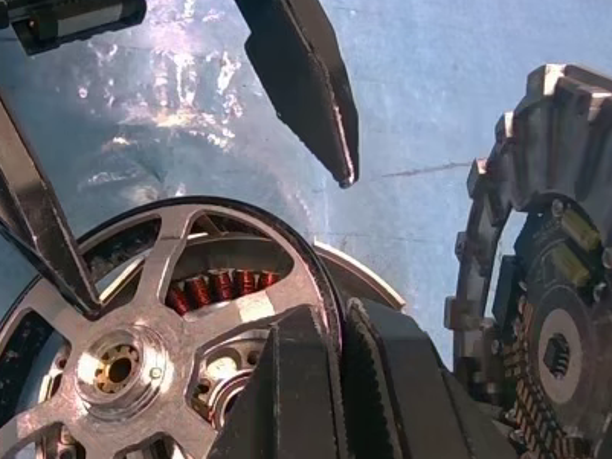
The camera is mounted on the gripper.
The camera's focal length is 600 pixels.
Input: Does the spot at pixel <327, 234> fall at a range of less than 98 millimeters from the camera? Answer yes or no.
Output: No.
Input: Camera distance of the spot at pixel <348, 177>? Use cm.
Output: That's 15.9 centimeters.
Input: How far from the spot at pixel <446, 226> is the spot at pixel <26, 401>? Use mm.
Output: approx 142 millimeters
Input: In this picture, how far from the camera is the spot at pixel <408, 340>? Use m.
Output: Its depth is about 0.083 meters.
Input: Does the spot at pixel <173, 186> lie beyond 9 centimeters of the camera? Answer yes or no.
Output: Yes.
